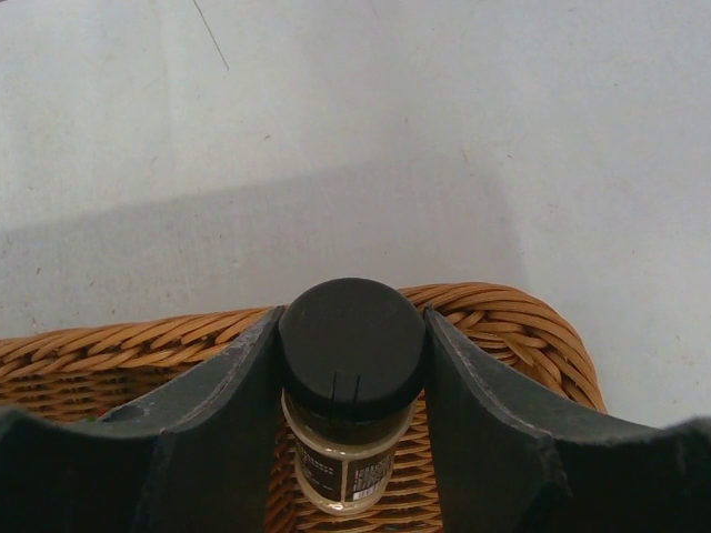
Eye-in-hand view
I'm wondering how far the surface at (384, 421) is from the surface at (270, 242). Measure in cm.
The direct distance between the surface at (270, 242) and the surface at (384, 421) works out to 13.4 centimeters.

What's the range from the camera to the surface at (484, 69)? Measure in cm.
The z-distance from the camera to the surface at (484, 69) is 21.5 centimeters.

Please determine whether the surface at (270, 242) is closer to the camera than the surface at (384, 421). Yes or no?
No

the surface at (649, 131) vs the surface at (246, 300), which is further away
Between the surface at (246, 300) and the surface at (649, 131), the one that lies farther from the camera is the surface at (246, 300).

Depth to the surface at (171, 328), please. Measure in cm.
The depth of the surface at (171, 328) is 17.6 centimeters.

